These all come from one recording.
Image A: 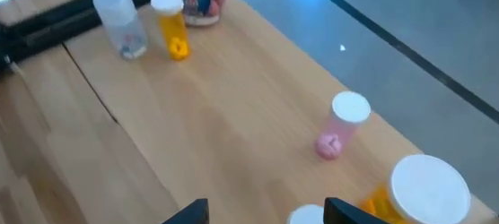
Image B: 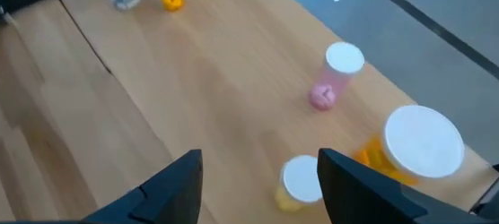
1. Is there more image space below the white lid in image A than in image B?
no
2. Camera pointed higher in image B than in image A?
no
